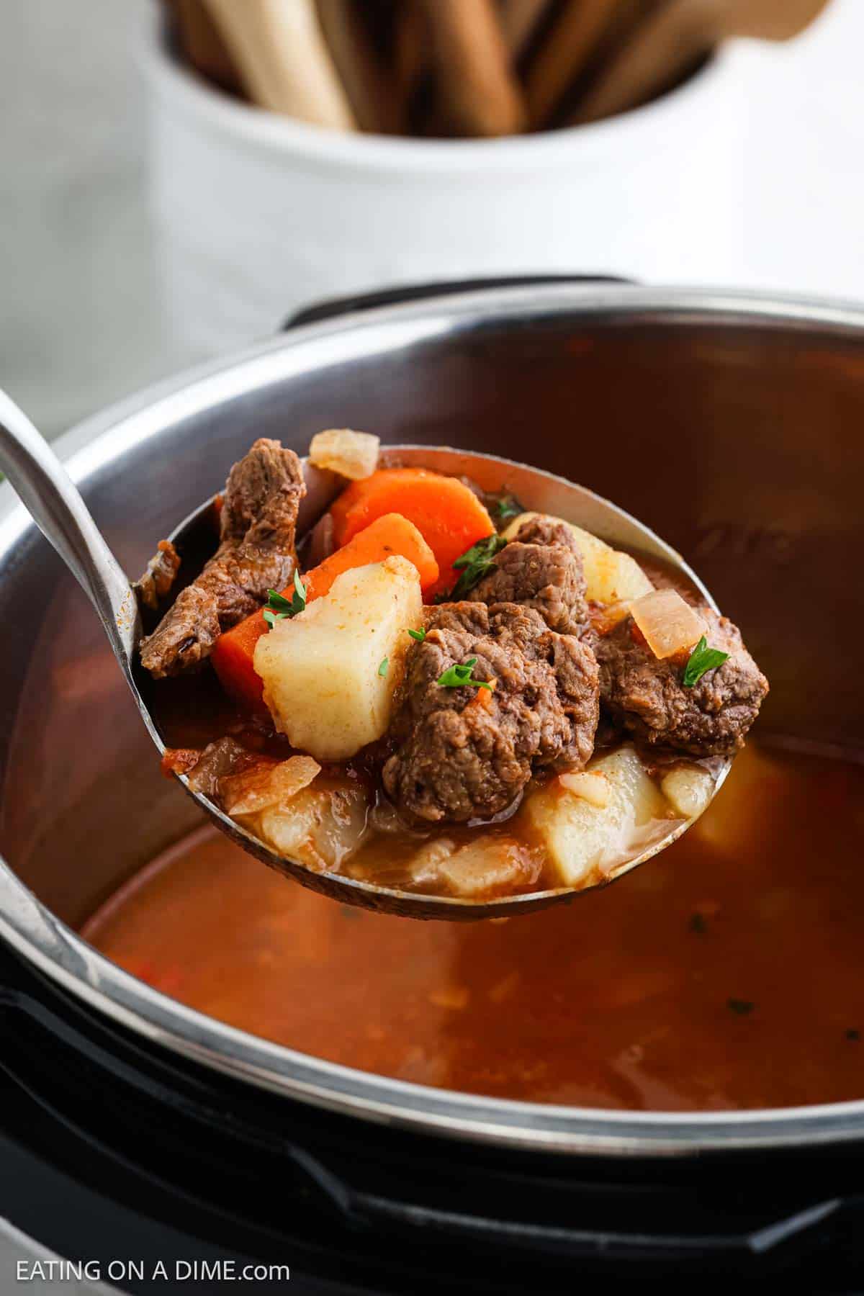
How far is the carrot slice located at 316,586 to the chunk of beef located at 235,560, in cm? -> Straight line: 1.4 centimetres.
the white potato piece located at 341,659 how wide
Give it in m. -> Somewhere near 0.021 metres.
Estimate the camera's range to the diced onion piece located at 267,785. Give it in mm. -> Depth: 329 millimetres.
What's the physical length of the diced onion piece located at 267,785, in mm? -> I make the diced onion piece located at 267,785 about 16 millimetres.
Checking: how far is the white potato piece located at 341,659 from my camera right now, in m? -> I'd say 0.327 metres.
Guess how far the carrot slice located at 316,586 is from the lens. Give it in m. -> Estimated at 0.352 metres.
